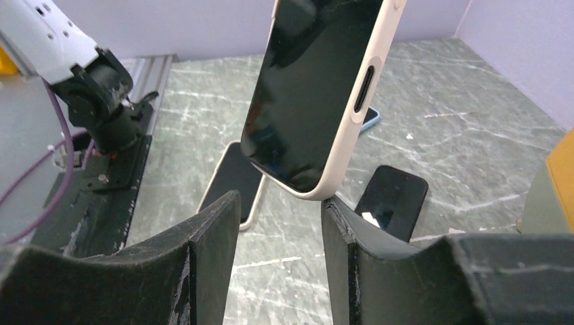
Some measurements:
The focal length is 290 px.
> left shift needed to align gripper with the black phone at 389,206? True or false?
False.
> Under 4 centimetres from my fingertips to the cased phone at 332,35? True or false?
False.
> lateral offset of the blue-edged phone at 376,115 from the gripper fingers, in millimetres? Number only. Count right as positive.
151
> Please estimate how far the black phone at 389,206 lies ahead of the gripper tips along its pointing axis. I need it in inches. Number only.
4.9
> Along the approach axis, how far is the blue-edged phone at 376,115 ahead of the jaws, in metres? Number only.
0.311
